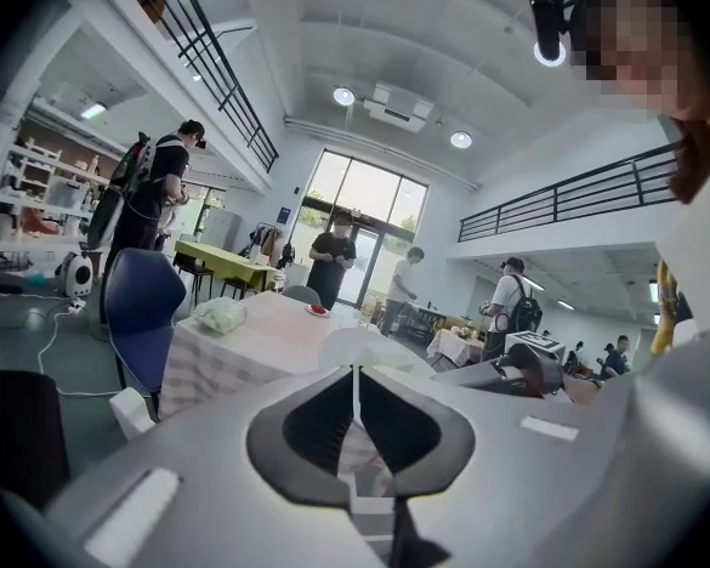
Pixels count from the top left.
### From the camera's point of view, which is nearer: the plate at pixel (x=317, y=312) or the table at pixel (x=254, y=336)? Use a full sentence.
Measured from the camera, the closer of the plate at pixel (x=317, y=312) and the table at pixel (x=254, y=336) is the table.

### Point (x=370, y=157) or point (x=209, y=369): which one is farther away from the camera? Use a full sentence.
Of the pair point (x=370, y=157) and point (x=209, y=369), the one farther out is point (x=370, y=157).

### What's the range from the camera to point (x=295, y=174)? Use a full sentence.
The range from the camera to point (x=295, y=174) is 437 cm.

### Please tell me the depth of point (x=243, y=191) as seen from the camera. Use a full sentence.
Seen from the camera, point (x=243, y=191) lies at a depth of 422 cm.

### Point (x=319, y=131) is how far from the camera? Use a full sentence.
Looking through the camera, point (x=319, y=131) is about 404 cm away.

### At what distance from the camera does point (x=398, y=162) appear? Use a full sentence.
The distance between the lens and point (x=398, y=162) is 461 cm.

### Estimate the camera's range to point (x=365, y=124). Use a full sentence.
From the viewpoint of this photo, point (x=365, y=124) is 405 cm away.

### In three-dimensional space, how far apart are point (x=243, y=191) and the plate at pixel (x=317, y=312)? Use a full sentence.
Going straight from point (x=243, y=191) to the plate at pixel (x=317, y=312) covers 512 cm.

